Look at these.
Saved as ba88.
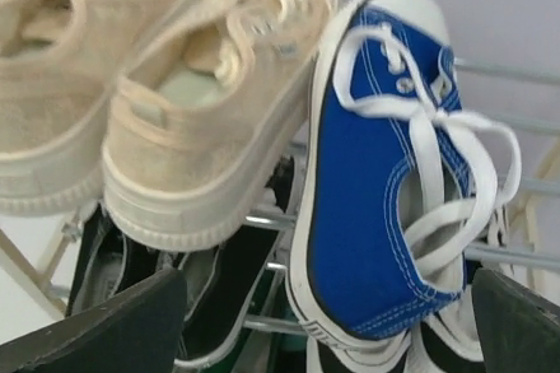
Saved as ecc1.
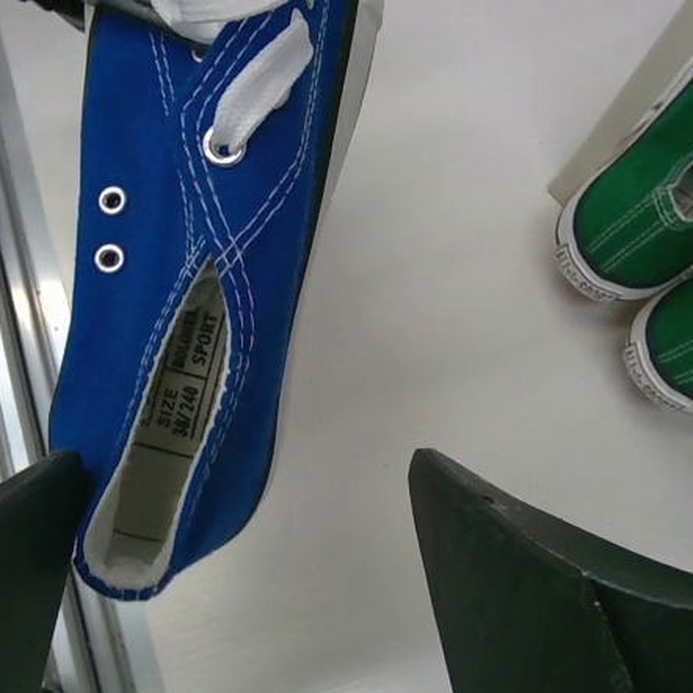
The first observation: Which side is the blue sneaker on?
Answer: right
